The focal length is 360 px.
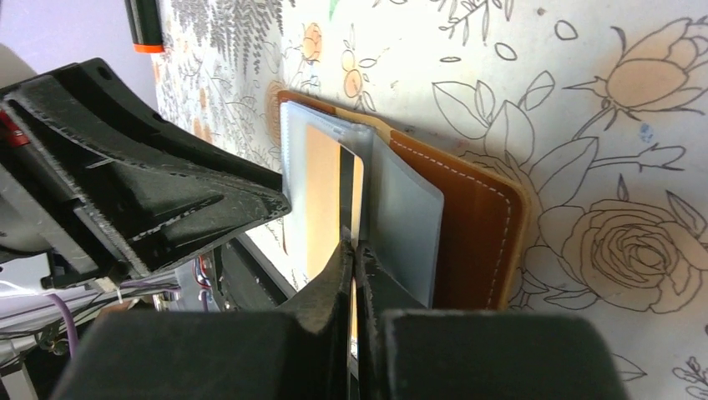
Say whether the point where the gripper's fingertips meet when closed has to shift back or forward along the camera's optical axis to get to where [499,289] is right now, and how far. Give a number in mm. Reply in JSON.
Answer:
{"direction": "back", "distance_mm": 45}

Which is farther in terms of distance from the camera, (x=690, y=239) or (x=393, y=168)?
(x=393, y=168)

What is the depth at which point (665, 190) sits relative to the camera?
7.4cm

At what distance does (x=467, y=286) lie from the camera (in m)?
0.114

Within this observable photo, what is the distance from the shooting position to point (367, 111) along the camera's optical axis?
0.487ft

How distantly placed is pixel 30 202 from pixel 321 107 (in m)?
0.132

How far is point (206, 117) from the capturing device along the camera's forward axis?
0.351m

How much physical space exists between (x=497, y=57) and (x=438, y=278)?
0.072 metres

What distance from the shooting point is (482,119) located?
10.6cm

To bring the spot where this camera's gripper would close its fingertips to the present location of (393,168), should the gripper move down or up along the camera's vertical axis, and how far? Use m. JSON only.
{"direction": "up", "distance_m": 0.031}

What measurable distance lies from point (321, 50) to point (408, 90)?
62 millimetres

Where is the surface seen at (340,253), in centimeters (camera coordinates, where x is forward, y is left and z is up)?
(12.4, 0.6, -1.7)

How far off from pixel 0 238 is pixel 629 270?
0.817 ft

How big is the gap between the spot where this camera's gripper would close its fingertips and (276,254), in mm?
128

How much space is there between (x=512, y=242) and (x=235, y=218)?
142 mm

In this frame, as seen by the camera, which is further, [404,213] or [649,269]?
[404,213]

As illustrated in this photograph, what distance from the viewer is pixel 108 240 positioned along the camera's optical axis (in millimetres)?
170

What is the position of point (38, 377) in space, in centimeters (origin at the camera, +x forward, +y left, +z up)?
(72.1, 64.2, -35.1)

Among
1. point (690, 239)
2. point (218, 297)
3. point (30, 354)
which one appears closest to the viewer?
point (690, 239)

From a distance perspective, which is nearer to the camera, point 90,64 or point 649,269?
point 649,269

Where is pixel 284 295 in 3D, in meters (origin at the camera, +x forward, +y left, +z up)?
(0.270, 0.055, -0.068)

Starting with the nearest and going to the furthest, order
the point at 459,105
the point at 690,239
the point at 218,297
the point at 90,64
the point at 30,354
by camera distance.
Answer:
the point at 690,239 < the point at 459,105 < the point at 90,64 < the point at 218,297 < the point at 30,354

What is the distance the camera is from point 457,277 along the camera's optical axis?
0.117 m

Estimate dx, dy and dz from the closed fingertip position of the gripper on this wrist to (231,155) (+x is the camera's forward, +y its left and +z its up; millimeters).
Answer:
(53, 70, 46)

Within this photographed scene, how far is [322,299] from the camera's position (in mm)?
84

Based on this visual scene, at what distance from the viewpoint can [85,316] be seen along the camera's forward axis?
27.47 inches

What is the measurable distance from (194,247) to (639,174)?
0.619 ft
